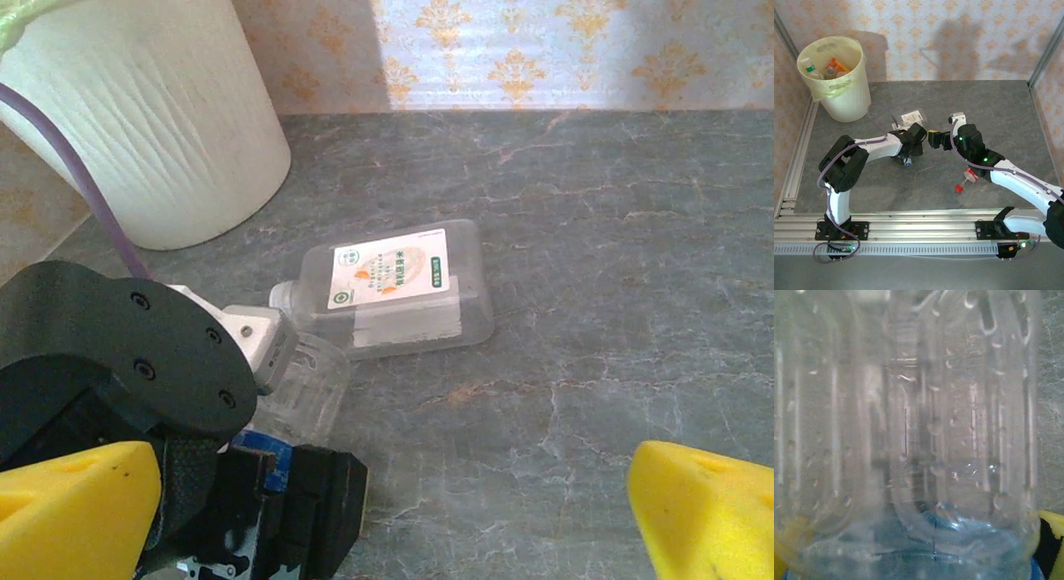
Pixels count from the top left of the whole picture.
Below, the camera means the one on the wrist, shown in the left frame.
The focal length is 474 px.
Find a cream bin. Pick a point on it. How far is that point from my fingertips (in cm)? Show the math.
Where the fingertips would meet: at (393, 463), depth ≈ 9.3 cm
Cream bin: at (145, 132), depth ≈ 40.5 cm
Ahead = object depth - fingertip depth = 40.5 - 9.3 = 31.2 cm
Right of the fingertips ≈ -21.3 cm
Down from the fingertips ≈ -16.8 cm
Straight-line distance = √(ahead² + right² + down²) = √(31.2² + (-21.3)² + (-16.8)²) = 41.3 cm
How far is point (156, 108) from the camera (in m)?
0.397
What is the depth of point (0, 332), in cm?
10.6
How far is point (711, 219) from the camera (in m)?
0.359
